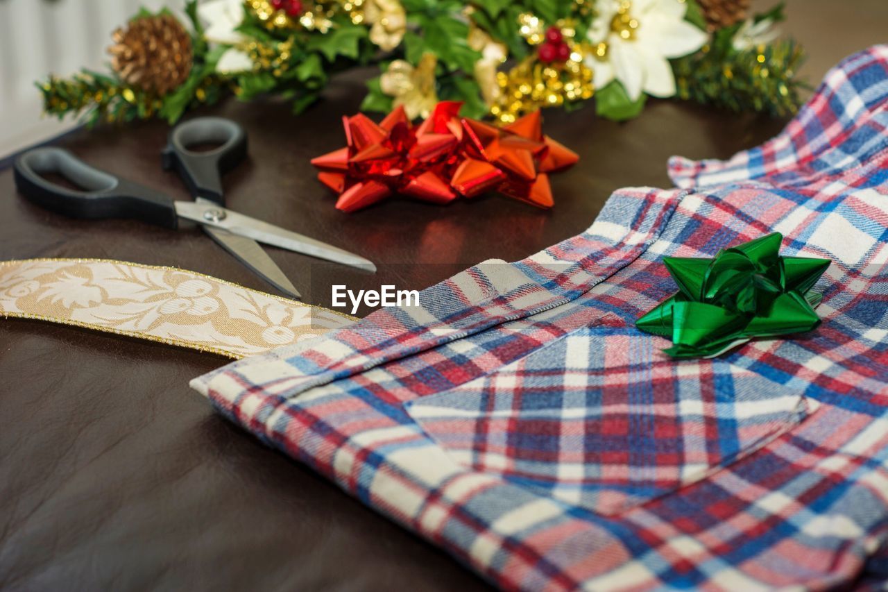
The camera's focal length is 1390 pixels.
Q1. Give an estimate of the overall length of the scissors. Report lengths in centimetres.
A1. Roughly 18.2 centimetres.

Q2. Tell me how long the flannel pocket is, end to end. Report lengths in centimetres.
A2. Roughly 14.9 centimetres.

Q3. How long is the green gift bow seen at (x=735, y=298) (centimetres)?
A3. Roughly 8.1 centimetres.

